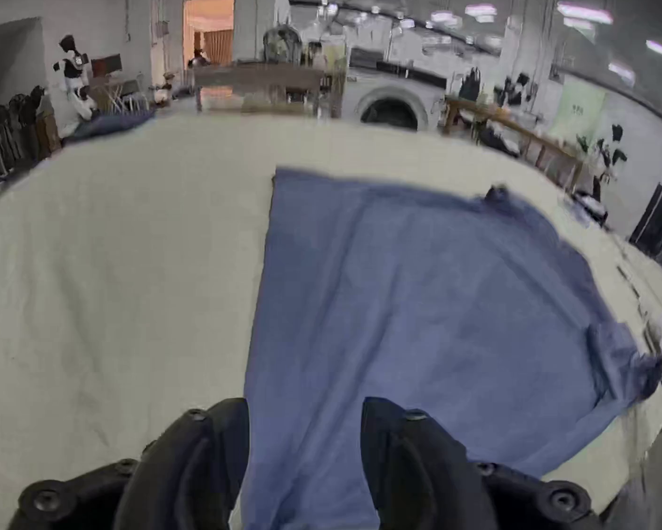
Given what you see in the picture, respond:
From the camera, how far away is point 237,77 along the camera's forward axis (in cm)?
120.5

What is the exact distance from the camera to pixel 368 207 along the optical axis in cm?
41.1

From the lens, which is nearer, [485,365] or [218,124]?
[485,365]

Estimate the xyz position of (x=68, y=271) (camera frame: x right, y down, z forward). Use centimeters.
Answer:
(-31.0, 0.1, 21.5)

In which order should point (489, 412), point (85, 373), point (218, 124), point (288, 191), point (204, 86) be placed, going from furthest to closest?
point (204, 86), point (218, 124), point (288, 191), point (489, 412), point (85, 373)

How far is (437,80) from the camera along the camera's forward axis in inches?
47.86

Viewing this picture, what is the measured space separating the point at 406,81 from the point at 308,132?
3.035ft

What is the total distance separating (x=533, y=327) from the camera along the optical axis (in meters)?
0.288

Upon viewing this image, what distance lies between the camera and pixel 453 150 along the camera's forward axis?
0.875 meters

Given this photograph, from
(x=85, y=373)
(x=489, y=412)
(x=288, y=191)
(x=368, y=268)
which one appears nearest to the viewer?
(x=85, y=373)

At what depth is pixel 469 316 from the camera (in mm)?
284

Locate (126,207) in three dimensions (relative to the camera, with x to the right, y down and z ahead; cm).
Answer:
(-30.0, -9.1, 31.6)

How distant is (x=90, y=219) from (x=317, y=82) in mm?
1472

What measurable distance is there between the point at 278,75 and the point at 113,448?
163.7 cm

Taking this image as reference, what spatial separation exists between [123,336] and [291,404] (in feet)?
0.538

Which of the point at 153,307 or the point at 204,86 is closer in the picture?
the point at 153,307

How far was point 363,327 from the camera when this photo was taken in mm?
251

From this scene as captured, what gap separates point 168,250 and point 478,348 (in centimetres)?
36.4

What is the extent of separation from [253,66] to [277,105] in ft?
1.730

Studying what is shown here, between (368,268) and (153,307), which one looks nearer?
(153,307)

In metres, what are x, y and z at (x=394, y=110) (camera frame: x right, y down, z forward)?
(0.378, -0.877, 1.357)

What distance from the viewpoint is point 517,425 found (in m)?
0.195

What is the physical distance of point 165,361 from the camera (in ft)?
0.604
